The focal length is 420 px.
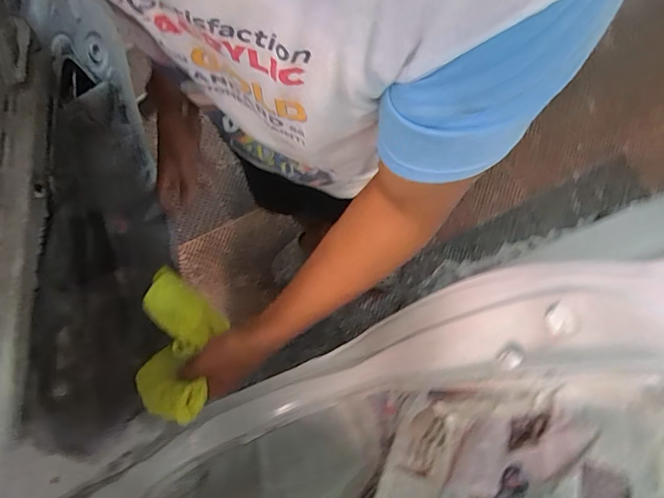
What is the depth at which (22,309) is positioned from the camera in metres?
0.50

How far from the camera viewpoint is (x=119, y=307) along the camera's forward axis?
0.72 meters

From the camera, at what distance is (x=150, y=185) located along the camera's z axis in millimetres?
909

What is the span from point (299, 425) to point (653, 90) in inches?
66.08

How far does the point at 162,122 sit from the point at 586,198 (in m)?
1.47

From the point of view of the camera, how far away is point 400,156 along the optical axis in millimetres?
304

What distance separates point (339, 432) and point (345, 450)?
4.6 cm

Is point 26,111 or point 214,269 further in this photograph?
point 214,269

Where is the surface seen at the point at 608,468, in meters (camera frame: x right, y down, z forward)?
(0.316, 0.251, 0.485)

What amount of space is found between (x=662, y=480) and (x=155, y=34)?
0.65 meters

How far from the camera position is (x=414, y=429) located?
2.480ft

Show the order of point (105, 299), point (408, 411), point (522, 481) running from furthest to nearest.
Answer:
point (408, 411) → point (105, 299) → point (522, 481)

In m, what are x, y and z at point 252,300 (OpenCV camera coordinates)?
(-0.272, 0.177, 1.450)

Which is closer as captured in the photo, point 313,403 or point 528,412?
point 528,412

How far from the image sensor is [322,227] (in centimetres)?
142.3

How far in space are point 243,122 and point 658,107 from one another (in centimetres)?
174.5

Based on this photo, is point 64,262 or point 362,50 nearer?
point 362,50

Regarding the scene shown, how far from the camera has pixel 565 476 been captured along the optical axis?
497 millimetres

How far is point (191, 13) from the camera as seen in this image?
0.823 feet

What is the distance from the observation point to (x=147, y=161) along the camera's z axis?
909 millimetres

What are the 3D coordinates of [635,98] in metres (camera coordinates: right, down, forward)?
(1.103, -0.546, 1.541)

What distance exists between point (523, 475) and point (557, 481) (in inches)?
1.91

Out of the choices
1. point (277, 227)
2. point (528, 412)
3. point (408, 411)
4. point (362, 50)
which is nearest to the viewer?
point (362, 50)
